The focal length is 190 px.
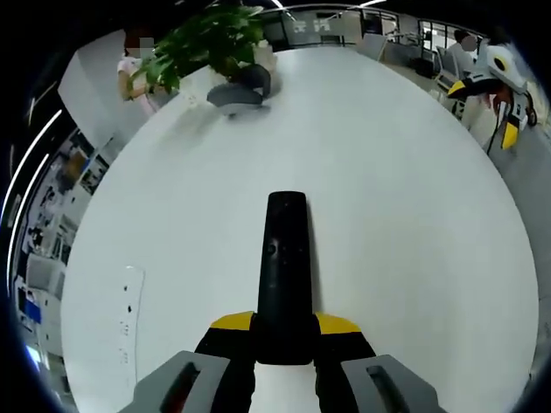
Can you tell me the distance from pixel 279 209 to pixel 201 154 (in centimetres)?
21.8

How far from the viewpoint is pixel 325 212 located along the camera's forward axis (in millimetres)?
176

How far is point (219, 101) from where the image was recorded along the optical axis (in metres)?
0.293

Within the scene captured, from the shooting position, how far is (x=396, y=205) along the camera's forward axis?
0.160m

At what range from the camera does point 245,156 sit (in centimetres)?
25.7

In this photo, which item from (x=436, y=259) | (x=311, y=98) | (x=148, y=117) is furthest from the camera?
(x=148, y=117)

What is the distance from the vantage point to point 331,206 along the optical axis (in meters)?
0.178

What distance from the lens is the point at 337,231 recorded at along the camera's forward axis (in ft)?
0.530

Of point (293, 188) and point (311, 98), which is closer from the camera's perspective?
point (293, 188)

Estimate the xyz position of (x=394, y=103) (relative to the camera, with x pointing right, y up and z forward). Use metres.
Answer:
(0.235, 0.218, 0.275)

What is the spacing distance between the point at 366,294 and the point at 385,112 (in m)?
0.306

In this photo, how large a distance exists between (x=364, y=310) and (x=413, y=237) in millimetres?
83

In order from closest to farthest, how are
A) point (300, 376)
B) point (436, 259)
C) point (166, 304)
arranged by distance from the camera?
1. point (300, 376)
2. point (436, 259)
3. point (166, 304)

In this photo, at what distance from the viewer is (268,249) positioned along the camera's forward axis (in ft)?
0.433

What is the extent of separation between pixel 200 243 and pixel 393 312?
202mm

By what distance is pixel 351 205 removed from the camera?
173mm

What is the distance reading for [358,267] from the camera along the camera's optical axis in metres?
0.138

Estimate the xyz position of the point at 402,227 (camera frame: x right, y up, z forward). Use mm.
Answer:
(121, -18, 145)

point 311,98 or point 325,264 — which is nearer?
point 325,264

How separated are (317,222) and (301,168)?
0.076 meters

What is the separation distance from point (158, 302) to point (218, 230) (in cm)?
11.6

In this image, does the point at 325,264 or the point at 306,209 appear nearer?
the point at 325,264

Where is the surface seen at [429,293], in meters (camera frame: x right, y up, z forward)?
(0.133, -0.073, 0.104)
